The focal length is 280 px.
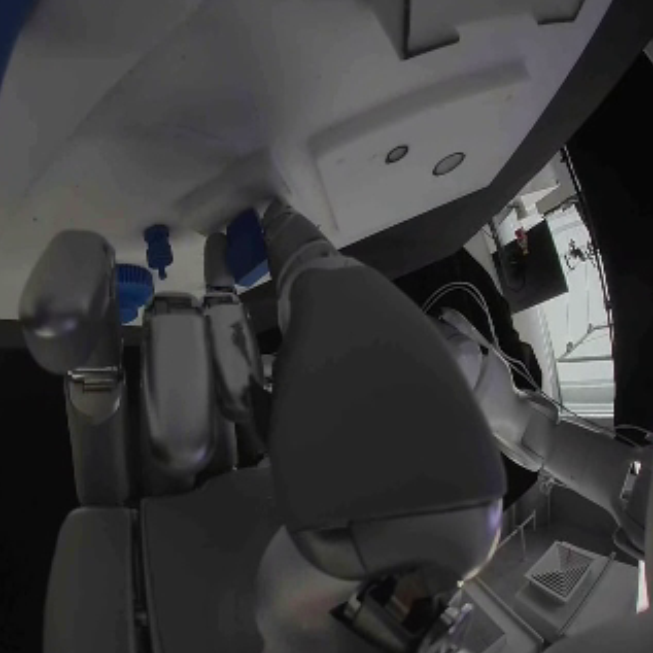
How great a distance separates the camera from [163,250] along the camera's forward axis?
0.119m

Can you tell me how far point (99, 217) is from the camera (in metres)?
0.087

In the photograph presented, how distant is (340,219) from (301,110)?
10.0cm

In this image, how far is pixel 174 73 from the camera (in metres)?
0.055

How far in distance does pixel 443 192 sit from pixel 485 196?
4.98 inches

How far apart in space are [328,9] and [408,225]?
246 mm

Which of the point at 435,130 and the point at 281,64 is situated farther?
the point at 435,130

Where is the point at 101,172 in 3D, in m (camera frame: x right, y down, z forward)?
(-0.077, -0.043, 0.069)

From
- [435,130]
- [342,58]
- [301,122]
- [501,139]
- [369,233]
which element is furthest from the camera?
[369,233]

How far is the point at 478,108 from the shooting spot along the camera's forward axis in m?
0.112

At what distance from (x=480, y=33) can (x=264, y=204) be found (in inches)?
4.58

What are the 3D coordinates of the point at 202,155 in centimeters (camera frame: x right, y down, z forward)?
(-4.5, -5.2, 8.9)

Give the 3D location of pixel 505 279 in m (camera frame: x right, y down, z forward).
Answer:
(1.100, -0.208, 1.522)

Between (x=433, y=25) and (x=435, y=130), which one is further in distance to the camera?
(x=435, y=130)

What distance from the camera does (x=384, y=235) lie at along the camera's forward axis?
29.1cm

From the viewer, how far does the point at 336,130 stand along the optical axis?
0.349ft

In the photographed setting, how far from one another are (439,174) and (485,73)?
0.073m

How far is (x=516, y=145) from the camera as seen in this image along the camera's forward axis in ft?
0.570

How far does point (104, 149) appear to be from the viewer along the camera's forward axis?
0.205 ft

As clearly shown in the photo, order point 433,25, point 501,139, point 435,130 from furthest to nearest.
1. point 501,139
2. point 435,130
3. point 433,25

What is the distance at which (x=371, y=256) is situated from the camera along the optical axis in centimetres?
35.2

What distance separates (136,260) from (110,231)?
38mm

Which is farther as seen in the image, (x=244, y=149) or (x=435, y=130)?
(x=435, y=130)
